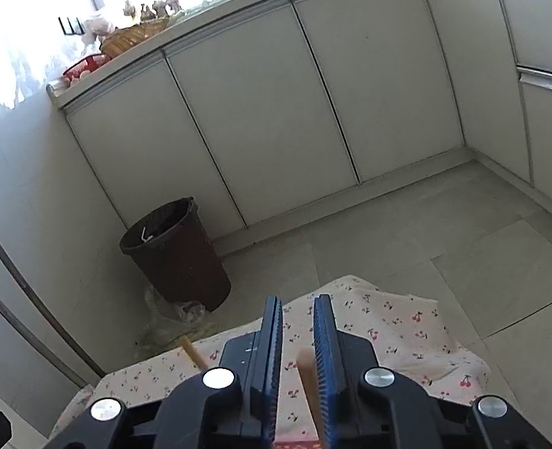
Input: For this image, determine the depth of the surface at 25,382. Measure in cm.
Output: That's 57.2 cm.
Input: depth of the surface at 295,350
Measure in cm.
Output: Estimated at 45.6 cm.
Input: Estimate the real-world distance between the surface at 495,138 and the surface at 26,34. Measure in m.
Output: 1.509 m or so.
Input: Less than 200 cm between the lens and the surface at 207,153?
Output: yep
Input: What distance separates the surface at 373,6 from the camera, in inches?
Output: It's 35.8 in away.
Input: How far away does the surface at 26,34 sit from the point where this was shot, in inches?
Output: I'd say 34.3 in.
